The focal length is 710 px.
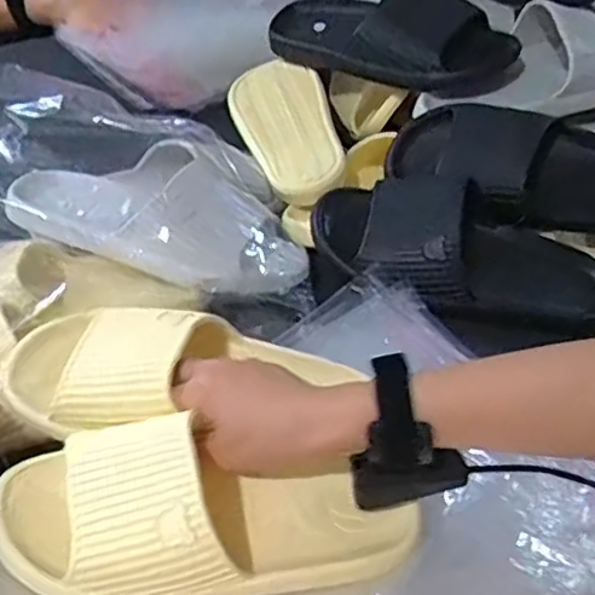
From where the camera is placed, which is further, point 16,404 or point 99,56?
point 99,56

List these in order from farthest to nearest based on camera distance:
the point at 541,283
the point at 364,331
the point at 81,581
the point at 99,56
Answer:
the point at 99,56 → the point at 541,283 → the point at 364,331 → the point at 81,581

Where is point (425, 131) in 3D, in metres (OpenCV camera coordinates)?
(0.127, -0.160, 0.728)

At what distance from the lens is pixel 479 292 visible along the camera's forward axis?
630mm

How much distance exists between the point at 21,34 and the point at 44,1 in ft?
0.227

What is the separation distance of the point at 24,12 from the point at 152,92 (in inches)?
12.44

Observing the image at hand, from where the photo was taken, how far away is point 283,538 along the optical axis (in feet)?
1.363

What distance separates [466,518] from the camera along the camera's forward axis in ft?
1.442

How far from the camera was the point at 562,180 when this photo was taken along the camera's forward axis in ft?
2.306

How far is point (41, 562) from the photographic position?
39.3cm

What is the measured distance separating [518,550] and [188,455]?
8.42 inches

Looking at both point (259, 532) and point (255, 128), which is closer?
point (259, 532)

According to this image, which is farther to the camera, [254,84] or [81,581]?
[254,84]

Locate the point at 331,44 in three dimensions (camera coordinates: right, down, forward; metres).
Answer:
(0.039, -0.274, 0.829)

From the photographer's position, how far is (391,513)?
43.5cm

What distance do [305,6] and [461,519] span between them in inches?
26.52

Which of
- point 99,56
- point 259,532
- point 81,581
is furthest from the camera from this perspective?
point 99,56

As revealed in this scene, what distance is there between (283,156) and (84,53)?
42.7cm

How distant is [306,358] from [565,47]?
1.613 feet

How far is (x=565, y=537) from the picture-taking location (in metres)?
0.435

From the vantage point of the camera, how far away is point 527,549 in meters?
0.425

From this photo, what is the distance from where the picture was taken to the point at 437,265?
620 mm

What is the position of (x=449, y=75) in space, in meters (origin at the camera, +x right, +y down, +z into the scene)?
(0.157, -0.224, 0.768)
